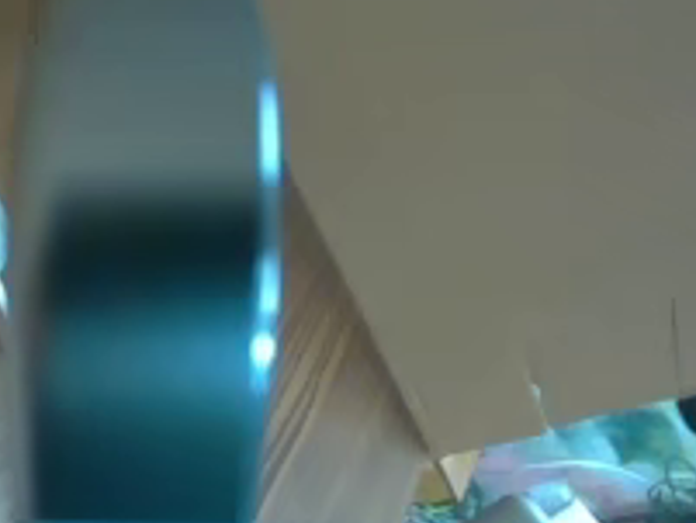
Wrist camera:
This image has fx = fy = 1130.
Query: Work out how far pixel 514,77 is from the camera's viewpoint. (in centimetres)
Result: About 87.3 cm from the camera.
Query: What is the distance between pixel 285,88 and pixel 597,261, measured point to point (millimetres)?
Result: The distance is about 278 mm.
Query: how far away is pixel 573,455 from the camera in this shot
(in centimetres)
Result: Its depth is about 258.8 cm.
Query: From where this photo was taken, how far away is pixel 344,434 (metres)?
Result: It's roughly 0.902 m from the lens.
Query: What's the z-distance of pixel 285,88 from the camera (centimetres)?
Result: 92.3 cm.
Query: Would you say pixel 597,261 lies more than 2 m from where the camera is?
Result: no
